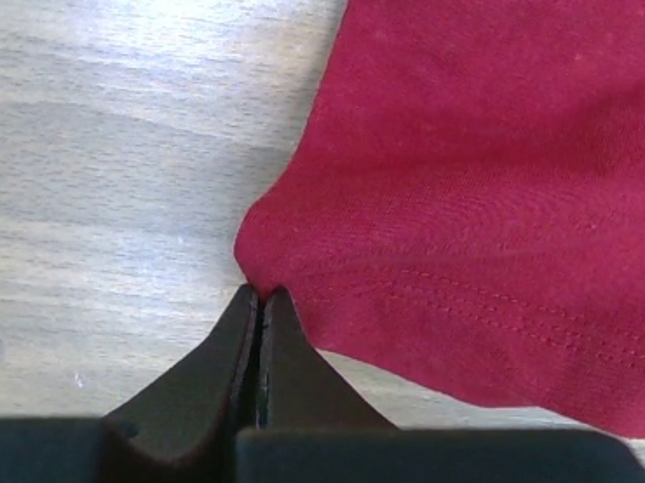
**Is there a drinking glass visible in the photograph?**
No, there is not.

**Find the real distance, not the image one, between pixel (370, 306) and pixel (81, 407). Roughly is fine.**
About 10 centimeters.

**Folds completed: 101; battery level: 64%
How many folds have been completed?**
A total of 101 folds have been completed.

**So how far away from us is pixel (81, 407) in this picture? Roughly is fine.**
The depth is 21 centimeters.

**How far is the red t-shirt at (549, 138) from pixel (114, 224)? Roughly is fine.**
About 12 centimeters, straight-line.

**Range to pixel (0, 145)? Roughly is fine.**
18 centimeters.

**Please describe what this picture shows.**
A dark gripper is at the edge of a piece of red fabric with lines of stitching, which lies on a pale wood-grain surface.

